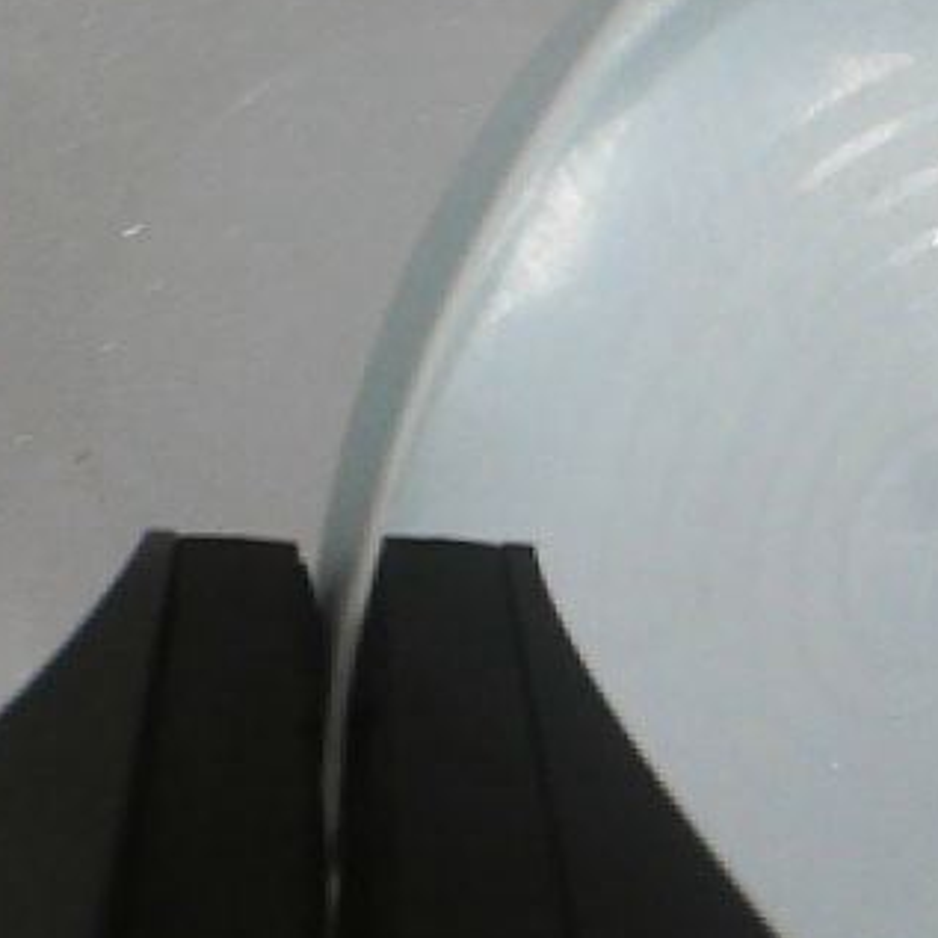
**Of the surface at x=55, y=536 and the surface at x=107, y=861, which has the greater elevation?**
the surface at x=107, y=861

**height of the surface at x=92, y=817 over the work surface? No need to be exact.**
16 centimeters

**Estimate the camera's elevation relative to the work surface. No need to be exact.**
24 centimeters

